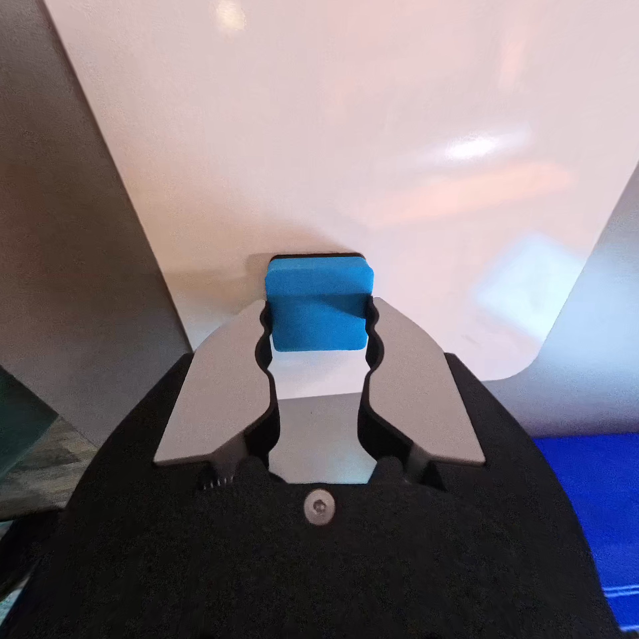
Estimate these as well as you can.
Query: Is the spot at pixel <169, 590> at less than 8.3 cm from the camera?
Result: yes
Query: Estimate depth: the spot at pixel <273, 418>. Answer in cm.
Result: ~7.3 cm
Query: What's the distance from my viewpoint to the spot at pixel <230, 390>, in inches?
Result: ~3.1 in
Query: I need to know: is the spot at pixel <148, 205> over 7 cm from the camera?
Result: yes
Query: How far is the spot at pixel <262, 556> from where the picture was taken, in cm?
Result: ~4.4 cm
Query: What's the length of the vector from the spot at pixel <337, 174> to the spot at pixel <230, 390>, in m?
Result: ~0.100 m
